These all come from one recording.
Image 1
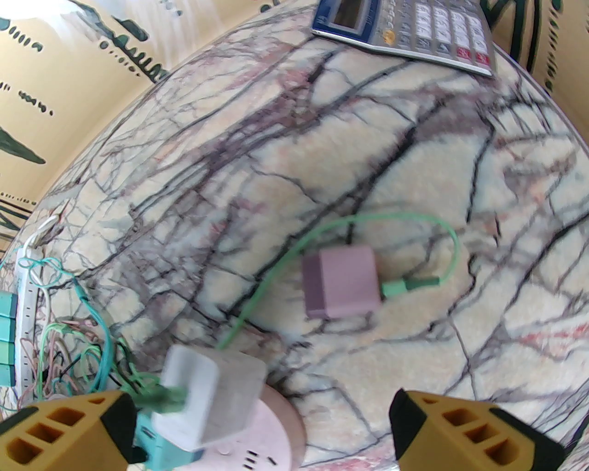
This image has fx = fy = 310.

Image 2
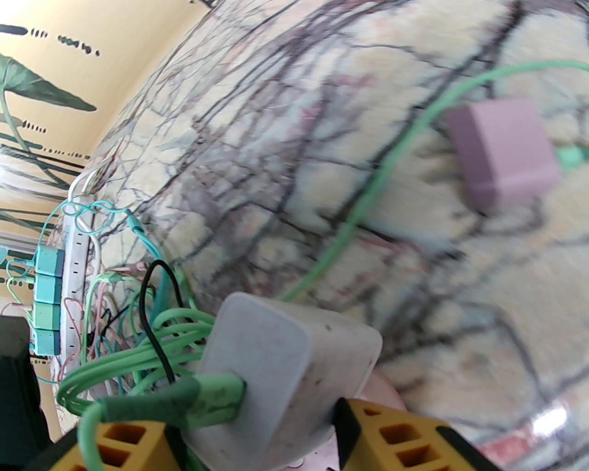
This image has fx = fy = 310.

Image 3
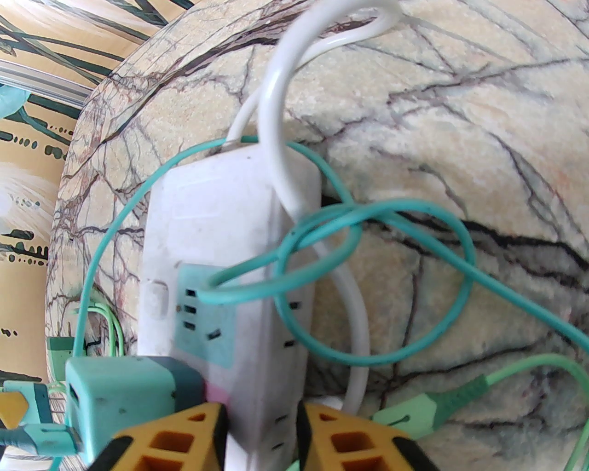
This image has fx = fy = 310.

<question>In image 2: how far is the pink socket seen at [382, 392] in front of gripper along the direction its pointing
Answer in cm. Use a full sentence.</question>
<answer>The along-axis distance from the fingertips to the pink socket seen at [382, 392] works out to 1.5 cm.</answer>
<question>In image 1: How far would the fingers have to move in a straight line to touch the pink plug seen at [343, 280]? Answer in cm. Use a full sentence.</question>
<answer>Distance from the claw tips to the pink plug seen at [343, 280] is estimated at 10.0 cm.</answer>
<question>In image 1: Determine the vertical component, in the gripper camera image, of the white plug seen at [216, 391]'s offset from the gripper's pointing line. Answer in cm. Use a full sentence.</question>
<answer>According to the wrist camera, the white plug seen at [216, 391] sits relative to the claw's center line at 4.1 cm down.</answer>
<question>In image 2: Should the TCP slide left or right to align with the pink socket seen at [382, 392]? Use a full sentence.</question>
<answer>The side of the gripper that the pink socket seen at [382, 392] is on is the right.</answer>
